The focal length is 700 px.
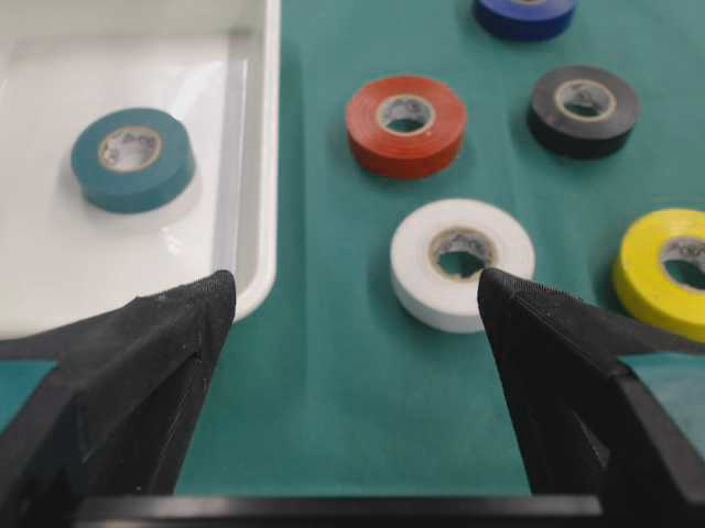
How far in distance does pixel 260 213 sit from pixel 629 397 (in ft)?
0.949

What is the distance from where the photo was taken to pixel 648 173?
42.5 centimetres

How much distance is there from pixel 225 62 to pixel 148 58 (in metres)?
0.055

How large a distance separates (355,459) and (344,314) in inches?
3.13

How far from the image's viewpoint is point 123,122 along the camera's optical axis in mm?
429

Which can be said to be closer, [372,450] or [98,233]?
[372,450]

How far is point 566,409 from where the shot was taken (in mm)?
131

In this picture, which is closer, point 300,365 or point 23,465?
point 23,465

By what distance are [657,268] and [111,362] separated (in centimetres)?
32.8

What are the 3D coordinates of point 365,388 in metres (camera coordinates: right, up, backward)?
(0.011, -0.065, -0.351)

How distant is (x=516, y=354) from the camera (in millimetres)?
141

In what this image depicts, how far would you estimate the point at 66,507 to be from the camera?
0.090m

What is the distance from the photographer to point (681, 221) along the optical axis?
0.381m

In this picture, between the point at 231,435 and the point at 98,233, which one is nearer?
the point at 231,435

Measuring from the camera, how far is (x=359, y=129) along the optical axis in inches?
16.83

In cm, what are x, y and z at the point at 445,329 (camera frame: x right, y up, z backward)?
(5.3, -3.6, -36.3)

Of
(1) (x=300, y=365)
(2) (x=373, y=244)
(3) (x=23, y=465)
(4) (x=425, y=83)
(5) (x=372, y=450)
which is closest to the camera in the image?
(3) (x=23, y=465)

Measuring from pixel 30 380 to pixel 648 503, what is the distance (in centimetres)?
8.3

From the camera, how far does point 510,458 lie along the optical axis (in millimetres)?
329

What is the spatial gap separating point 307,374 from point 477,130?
0.199 metres

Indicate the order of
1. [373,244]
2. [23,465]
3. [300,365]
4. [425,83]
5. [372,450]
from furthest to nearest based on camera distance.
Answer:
[425,83]
[373,244]
[300,365]
[372,450]
[23,465]

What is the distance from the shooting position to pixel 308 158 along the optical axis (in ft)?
1.446

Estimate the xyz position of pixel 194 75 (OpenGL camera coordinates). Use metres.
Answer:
(-0.103, 0.128, -0.486)
